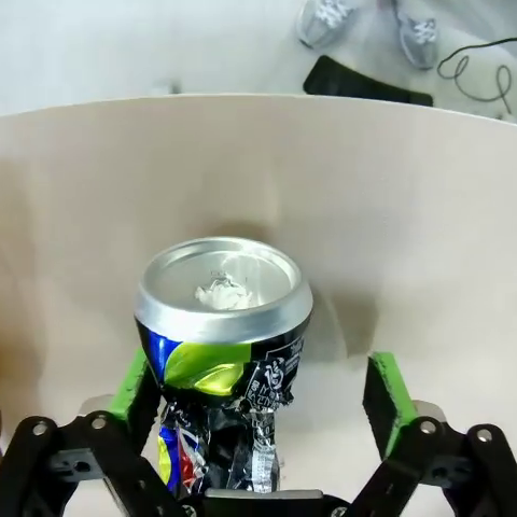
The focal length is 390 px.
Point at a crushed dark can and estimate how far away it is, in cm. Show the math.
Pixel: (226, 302)
Endpoints: (152, 368), (299, 361)
Apparent size = √((299 - 152)² + (368 - 361)²) = 147 px
True size ≈ 4.2 cm
Depth = focal length · true size / apparent size = 390 · 4.2 / 147 = 11.1 cm
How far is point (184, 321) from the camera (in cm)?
9.7
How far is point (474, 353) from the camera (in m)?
0.156
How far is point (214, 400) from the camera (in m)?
0.108
